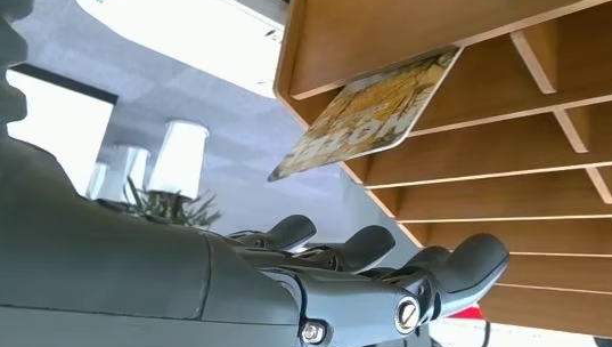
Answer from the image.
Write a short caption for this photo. A dark robotic hand is near a wooden shelf unit from which a thin patterned card sticks out.
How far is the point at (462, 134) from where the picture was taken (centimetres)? 18.9 cm
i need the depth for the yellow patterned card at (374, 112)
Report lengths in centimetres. 14.3 cm
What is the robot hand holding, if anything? The robot hand doesn't appear to be holding anything.
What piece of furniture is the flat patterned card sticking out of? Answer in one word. Shelf
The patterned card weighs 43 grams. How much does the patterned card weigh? The patterned card weighs 43 grams.
